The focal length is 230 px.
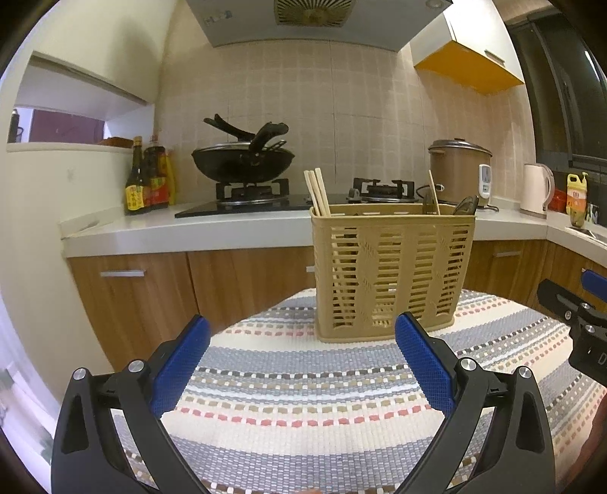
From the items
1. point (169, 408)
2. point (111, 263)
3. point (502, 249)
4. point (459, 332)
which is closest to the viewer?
point (169, 408)

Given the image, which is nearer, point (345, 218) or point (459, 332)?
point (345, 218)

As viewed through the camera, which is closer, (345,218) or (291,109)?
(345,218)

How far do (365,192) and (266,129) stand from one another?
451mm

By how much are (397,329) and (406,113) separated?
3.655ft

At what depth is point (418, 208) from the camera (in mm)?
267

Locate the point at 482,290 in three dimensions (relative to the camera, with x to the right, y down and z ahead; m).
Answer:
(0.496, 0.105, 0.499)

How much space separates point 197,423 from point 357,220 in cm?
23.3

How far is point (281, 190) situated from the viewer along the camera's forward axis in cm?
68.4

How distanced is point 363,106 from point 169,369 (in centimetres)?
108.8

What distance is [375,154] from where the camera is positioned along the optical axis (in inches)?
36.45

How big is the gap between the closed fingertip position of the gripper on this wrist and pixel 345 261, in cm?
10.2

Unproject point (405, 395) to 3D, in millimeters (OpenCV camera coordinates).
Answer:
(94, 130, 168)

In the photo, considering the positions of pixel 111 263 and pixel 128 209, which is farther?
pixel 128 209

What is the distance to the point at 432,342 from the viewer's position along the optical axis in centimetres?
7.9

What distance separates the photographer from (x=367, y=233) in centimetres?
20.8

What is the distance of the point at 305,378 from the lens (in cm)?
20.3

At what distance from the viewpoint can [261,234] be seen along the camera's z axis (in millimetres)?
389

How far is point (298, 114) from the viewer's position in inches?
33.69

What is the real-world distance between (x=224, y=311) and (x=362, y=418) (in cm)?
36.3

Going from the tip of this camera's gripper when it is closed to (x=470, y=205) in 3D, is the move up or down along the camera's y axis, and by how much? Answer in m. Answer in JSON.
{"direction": "up", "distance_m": 0.085}

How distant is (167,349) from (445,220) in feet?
0.80

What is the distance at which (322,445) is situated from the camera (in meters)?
0.13

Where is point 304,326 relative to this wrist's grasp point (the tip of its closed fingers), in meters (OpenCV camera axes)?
(0.003, 0.059, 0.154)

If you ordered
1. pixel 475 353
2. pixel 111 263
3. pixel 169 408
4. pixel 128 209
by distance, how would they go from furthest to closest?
pixel 128 209, pixel 111 263, pixel 475 353, pixel 169 408

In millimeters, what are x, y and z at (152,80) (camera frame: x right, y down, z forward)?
(-675, -770, 667)

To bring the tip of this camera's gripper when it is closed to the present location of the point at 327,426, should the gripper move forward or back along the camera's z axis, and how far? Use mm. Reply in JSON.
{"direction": "forward", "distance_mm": 19}
